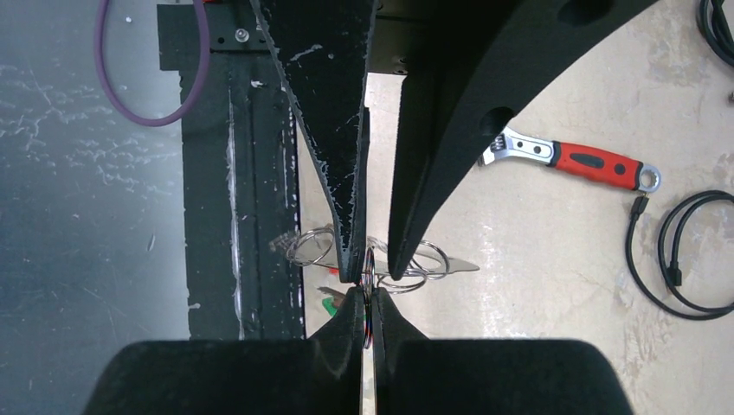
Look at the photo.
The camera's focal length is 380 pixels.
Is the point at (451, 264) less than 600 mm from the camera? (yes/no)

yes

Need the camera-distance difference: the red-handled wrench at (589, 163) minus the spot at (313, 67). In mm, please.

332 mm

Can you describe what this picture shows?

Dark gripper fingers hold metal rings over a pale surface, with a tool and black cables lying to the right and a dark panel on the left.

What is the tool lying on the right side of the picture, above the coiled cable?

An adjustable wrench

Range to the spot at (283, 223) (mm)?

385 mm

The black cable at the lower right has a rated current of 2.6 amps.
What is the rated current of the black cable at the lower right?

The black cable at the lower right is rated for 2.6 amps.

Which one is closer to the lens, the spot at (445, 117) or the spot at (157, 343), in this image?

the spot at (157, 343)

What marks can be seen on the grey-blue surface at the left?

Pale scratches and scuffs

